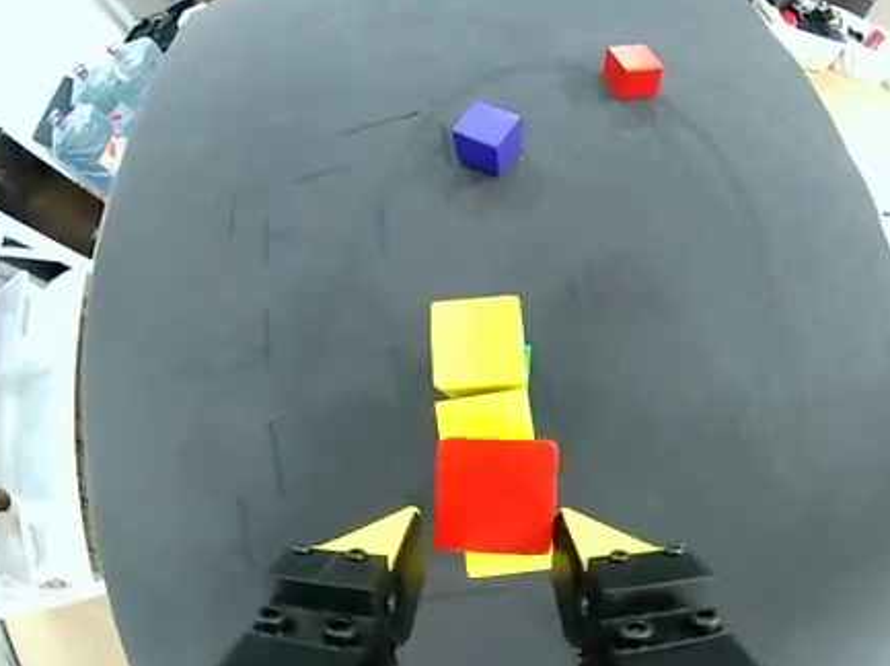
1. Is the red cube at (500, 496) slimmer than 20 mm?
No
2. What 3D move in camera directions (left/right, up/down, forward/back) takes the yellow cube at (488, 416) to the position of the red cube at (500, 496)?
3 mm right / 16 mm down / 33 mm back
